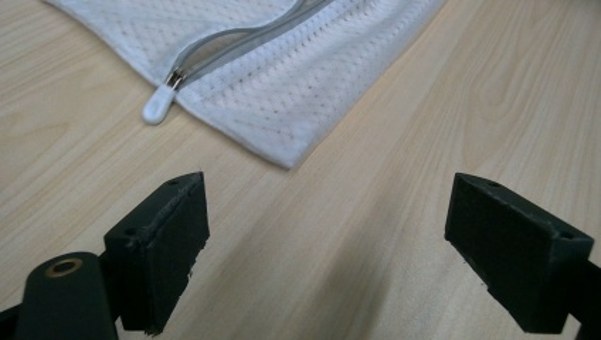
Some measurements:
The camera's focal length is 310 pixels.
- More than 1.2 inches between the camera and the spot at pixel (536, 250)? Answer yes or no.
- Yes
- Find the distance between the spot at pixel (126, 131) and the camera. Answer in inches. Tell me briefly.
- It's 5.6 inches away.
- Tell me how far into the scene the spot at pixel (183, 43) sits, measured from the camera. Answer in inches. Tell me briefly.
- 6.8 inches from the camera.
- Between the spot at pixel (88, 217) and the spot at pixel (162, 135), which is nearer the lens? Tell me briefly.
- The spot at pixel (88, 217) is closer.
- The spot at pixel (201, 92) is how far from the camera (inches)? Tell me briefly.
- Somewhere near 6.2 inches.
